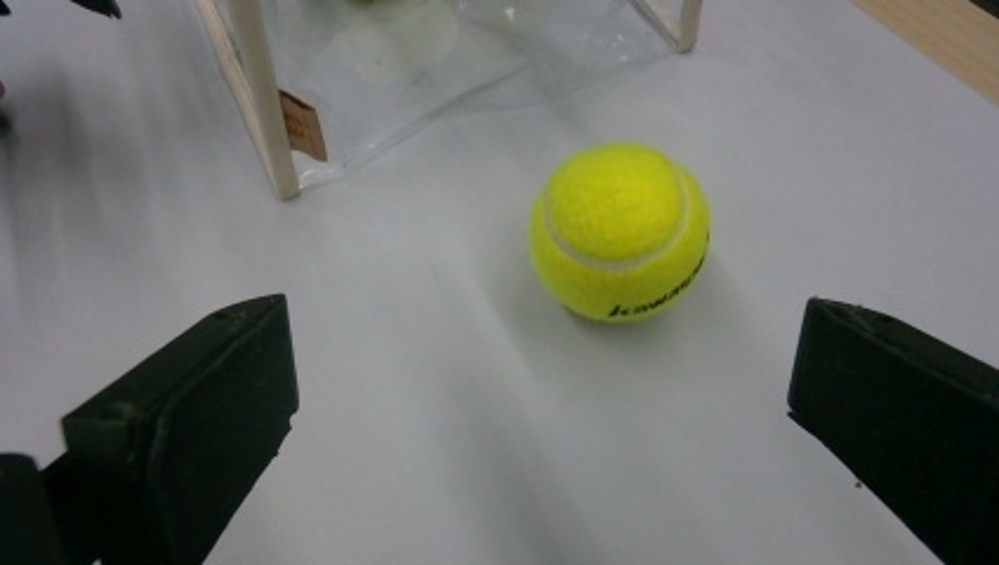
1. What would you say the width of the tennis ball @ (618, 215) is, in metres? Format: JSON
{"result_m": 0.060}
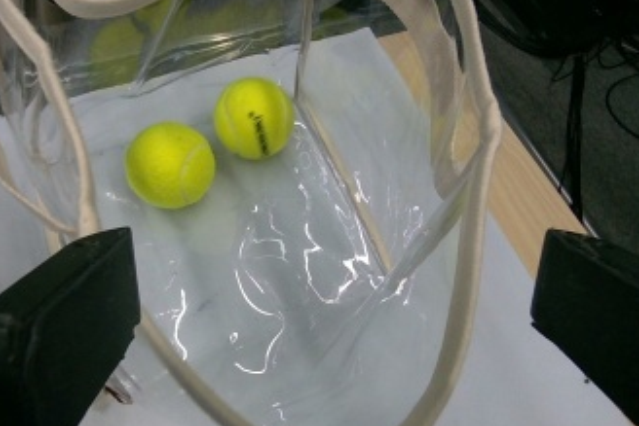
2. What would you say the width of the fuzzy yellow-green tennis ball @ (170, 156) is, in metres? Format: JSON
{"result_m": 0.065}
